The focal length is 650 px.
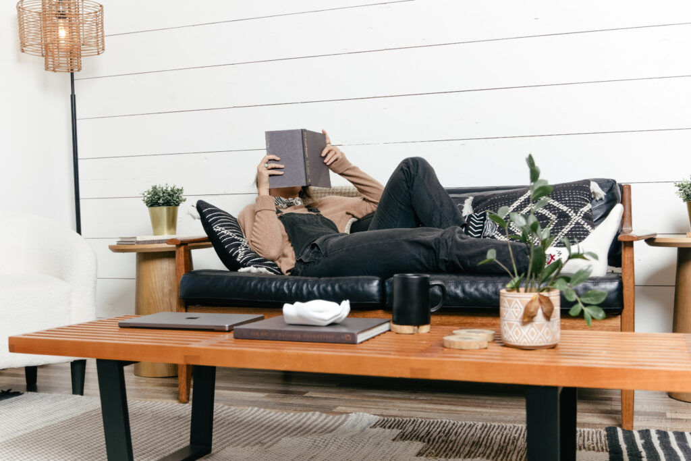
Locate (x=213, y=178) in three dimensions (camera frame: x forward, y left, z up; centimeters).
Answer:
(338, 68, 27)

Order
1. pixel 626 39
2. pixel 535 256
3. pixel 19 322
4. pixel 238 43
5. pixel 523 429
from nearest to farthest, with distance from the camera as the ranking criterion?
pixel 535 256
pixel 523 429
pixel 19 322
pixel 626 39
pixel 238 43

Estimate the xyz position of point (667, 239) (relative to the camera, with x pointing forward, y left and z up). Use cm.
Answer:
(224, -110, -3)

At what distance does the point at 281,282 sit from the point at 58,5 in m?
2.05

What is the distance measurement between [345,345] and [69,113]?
120 inches

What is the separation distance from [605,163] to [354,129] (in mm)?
1135

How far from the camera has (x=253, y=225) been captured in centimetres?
262

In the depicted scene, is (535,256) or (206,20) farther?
(206,20)

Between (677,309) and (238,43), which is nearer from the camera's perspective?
(677,309)

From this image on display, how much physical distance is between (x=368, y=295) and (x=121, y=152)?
2.04m

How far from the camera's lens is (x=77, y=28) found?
3328 millimetres

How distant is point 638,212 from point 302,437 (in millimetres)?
1748

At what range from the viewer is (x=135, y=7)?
3.50m

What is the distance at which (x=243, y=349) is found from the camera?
3.89 feet

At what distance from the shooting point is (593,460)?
1650mm

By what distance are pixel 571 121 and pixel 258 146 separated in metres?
1.49

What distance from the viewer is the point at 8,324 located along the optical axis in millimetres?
2252

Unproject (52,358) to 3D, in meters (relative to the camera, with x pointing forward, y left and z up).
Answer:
(2.37, 1.06, -0.46)

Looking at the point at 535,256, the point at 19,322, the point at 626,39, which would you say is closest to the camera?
the point at 535,256

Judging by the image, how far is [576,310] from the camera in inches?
43.4

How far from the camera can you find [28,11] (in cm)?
334

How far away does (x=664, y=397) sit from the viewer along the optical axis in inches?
90.5

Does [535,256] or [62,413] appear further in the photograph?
[62,413]
